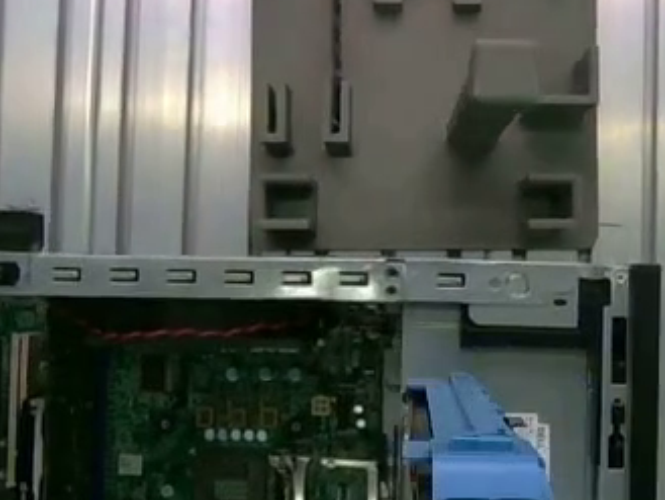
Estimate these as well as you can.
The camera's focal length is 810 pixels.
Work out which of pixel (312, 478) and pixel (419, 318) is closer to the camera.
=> pixel (419, 318)
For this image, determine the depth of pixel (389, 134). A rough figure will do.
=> 19 inches
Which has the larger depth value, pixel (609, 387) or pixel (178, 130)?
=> pixel (178, 130)
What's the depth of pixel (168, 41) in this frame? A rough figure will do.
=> 20 inches
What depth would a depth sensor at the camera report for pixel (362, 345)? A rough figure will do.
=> 18 inches
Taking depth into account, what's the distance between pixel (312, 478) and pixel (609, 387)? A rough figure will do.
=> 8 inches
